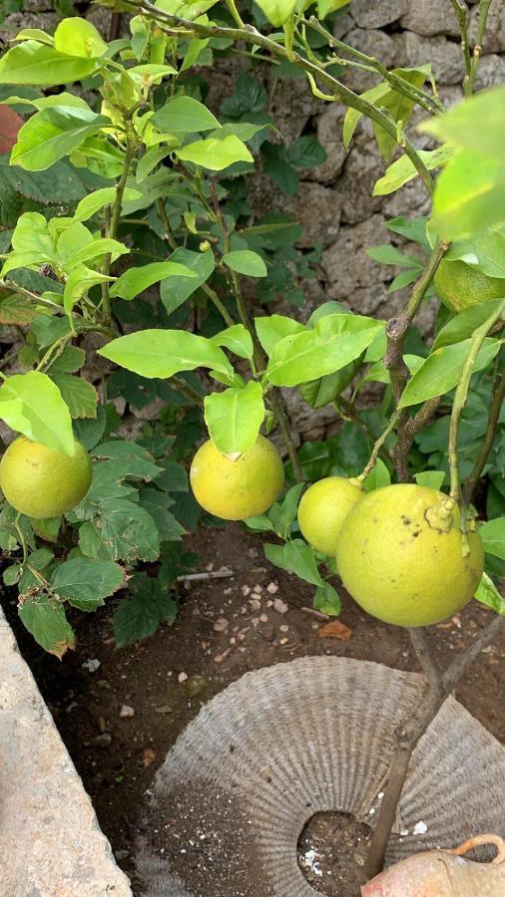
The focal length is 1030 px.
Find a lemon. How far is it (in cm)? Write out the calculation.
Pixel: (408, 556)
Opposite edges: (355, 505), (461, 607)
Size in the image = √((461 - 355)² + (607 - 505)²) = 147 px
Real size ≈ 8.3 cm
Depth = focal length × real size / size in the image = 1030 × 8.3 / 147 = 58.2 cm
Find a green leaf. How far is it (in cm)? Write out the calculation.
Pixel: (166, 352)
Opposite edges: (98, 350), (226, 356)
Size in the image = √((226 - 98)² + (356 - 350)²) = 128 px
Real size ≈ 8.2 cm
Depth = focal length × real size / size in the image = 1030 × 8.2 / 128 = 66.0 cm
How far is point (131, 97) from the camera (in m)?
0.667
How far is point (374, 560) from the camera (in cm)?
58.0
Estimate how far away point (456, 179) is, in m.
0.387
